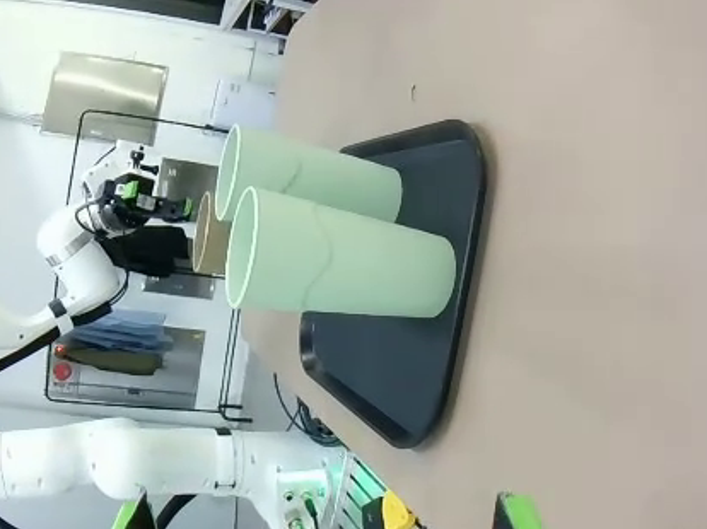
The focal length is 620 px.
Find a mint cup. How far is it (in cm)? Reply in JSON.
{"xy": [262, 161], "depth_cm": 49.2}
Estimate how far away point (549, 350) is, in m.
0.351
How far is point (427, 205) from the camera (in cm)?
50.0
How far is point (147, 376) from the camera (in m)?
4.303
